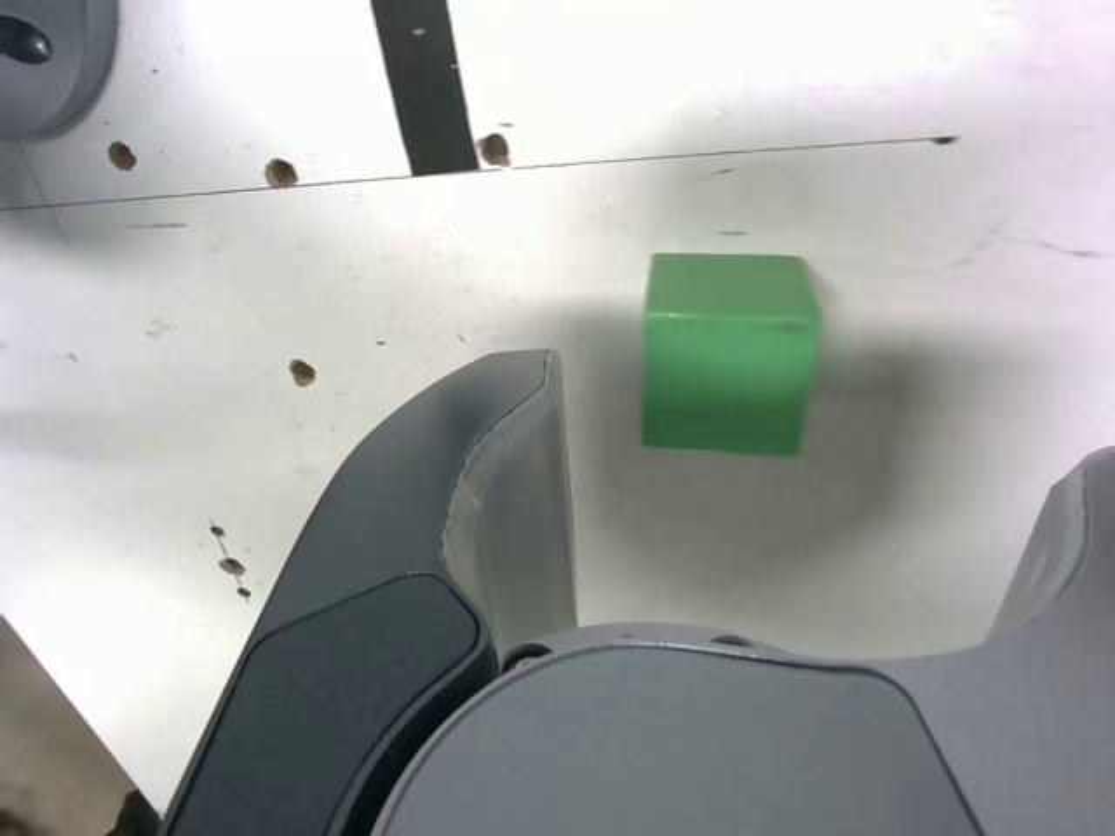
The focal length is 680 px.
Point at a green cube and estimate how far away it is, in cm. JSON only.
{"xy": [730, 354], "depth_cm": 15.7}
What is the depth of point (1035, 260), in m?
0.171
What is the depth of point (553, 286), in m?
0.199
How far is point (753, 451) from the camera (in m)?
0.170
